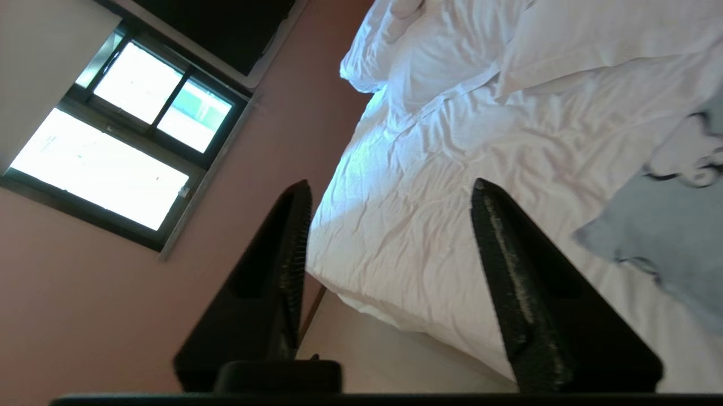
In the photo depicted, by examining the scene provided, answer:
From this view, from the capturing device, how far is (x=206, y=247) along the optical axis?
2.262m

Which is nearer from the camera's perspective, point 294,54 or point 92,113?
point 92,113

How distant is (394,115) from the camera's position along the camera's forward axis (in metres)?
1.374

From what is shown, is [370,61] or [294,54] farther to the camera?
[294,54]

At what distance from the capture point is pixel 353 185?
4.945 feet

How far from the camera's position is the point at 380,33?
4.961 feet

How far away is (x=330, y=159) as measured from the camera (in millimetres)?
2615

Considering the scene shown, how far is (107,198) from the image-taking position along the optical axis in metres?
2.085

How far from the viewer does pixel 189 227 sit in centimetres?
221.9

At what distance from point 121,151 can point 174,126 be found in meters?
0.332

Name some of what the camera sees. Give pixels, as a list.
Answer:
- window (112,140)

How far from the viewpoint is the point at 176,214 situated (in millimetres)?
2209

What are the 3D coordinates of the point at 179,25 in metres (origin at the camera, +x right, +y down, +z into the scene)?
(-1.085, -1.068, 2.130)

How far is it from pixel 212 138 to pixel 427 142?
1667mm

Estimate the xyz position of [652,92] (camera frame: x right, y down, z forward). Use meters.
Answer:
(0.496, -0.194, 0.613)

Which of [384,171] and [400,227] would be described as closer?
[400,227]

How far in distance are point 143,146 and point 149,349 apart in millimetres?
1211

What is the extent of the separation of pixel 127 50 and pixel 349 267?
198.1 centimetres
